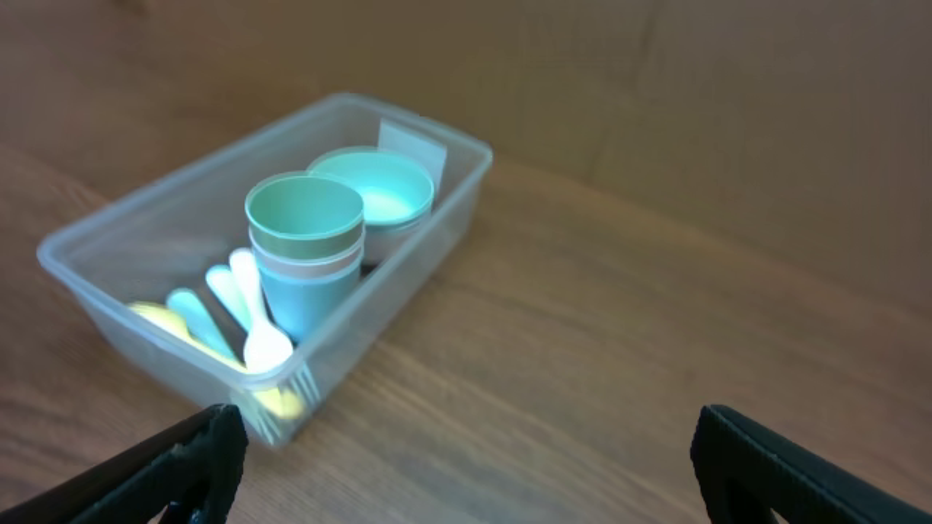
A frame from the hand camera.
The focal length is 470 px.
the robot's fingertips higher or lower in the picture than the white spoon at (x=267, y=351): Lower
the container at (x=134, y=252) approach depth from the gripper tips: 238mm
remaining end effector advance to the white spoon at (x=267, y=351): 210mm
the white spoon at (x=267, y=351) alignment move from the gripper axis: Left 142mm, down 131mm
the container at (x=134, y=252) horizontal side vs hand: Left
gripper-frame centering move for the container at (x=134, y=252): Left 239mm, down 65mm
